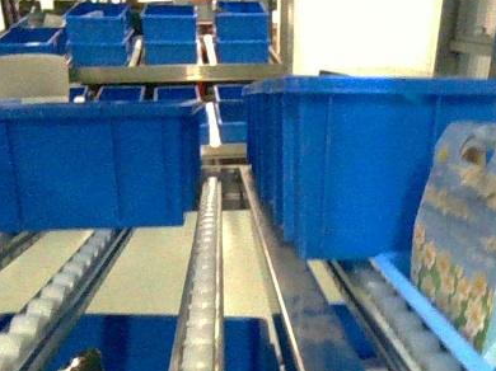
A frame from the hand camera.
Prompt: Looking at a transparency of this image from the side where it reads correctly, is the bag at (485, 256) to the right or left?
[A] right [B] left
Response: [A] right

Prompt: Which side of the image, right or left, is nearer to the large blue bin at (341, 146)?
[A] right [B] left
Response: [A] right

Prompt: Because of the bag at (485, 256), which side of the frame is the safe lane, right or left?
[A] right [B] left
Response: [B] left

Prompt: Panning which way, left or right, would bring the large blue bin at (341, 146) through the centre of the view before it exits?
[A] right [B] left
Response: [A] right

